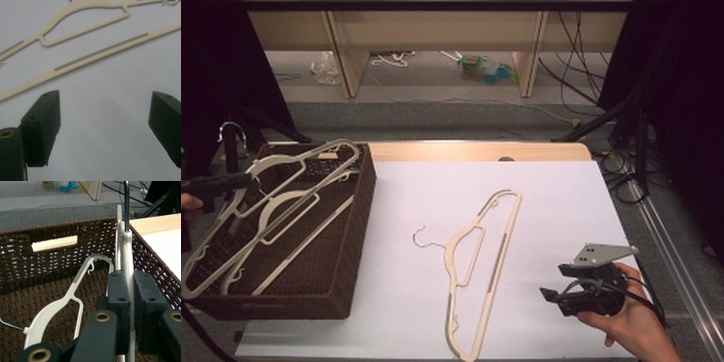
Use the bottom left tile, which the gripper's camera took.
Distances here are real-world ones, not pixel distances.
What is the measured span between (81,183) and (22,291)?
192.1cm

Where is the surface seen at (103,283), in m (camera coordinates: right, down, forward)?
(0.028, 0.023, 0.387)

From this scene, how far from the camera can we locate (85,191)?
1982mm

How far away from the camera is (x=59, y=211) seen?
168.1 centimetres

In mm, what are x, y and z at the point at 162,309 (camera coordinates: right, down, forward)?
(29, 15, 75)

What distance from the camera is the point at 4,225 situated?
147.9 centimetres

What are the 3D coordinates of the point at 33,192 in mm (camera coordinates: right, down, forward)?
(-511, -720, 1824)

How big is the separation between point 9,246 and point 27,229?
0.122ft

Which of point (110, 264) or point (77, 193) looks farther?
point (77, 193)

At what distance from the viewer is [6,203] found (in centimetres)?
164.6

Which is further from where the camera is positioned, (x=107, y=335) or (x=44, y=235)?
(x=44, y=235)

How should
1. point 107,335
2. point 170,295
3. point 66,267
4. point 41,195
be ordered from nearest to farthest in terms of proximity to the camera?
point 107,335, point 170,295, point 66,267, point 41,195

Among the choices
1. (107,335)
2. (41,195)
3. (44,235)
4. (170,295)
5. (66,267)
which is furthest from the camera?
(41,195)

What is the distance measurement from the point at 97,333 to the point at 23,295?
306mm

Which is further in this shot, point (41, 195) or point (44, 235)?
point (41, 195)

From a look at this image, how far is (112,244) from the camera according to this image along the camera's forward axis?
394 millimetres

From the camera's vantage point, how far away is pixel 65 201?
180.1 centimetres

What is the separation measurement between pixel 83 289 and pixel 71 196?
5.546ft

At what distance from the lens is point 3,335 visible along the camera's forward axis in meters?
0.299

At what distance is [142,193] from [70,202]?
0.806 meters

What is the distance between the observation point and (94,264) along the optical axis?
1.318 feet

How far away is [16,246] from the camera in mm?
306

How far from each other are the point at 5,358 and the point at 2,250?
0.505 feet
